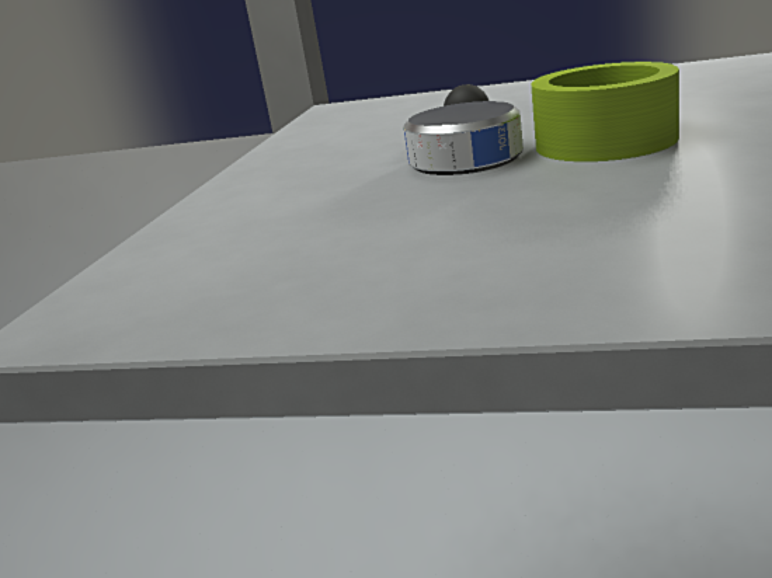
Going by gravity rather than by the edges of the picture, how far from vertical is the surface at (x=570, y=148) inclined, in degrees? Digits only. 0
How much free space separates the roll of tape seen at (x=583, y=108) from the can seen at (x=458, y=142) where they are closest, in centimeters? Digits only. 1
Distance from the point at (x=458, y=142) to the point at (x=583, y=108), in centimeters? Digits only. 8
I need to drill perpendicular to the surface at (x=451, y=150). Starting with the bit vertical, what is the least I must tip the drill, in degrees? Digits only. 90
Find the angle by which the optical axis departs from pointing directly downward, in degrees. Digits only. 67
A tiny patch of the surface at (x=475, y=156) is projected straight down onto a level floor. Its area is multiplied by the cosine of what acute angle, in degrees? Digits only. 90
